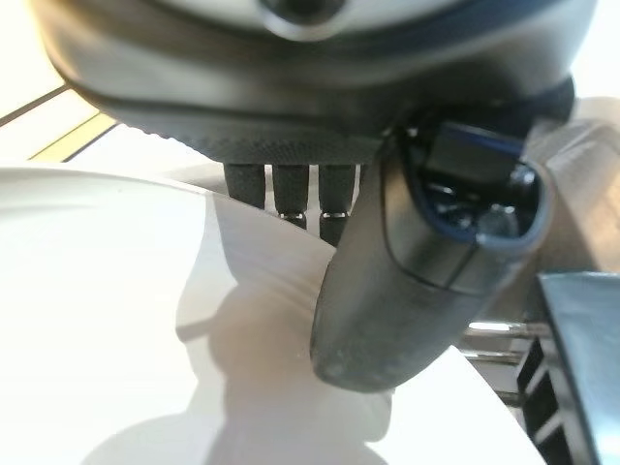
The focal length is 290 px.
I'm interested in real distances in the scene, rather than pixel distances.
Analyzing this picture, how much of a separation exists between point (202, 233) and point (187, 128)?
0.041m

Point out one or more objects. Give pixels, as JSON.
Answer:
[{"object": "wire rack", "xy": [527, 372]}]

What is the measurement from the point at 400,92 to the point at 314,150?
2.5 cm

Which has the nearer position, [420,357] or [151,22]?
[151,22]

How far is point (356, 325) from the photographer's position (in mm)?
68

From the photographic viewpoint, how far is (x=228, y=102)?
0.057m

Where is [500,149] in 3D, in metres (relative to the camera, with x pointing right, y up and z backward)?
(0.028, 0.015, -0.047)

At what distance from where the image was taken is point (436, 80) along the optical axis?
50 millimetres

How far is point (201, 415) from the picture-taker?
0.305 ft

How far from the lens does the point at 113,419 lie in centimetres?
9.4

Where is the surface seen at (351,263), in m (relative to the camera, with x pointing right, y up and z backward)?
(0.006, -0.004, -0.063)

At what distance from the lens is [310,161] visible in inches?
3.06

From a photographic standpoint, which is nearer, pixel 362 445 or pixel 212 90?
pixel 212 90

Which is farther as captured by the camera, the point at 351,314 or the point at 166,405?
the point at 166,405

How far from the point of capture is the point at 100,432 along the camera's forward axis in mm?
92

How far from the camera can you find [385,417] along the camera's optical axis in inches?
3.52

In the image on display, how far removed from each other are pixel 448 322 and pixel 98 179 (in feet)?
0.387
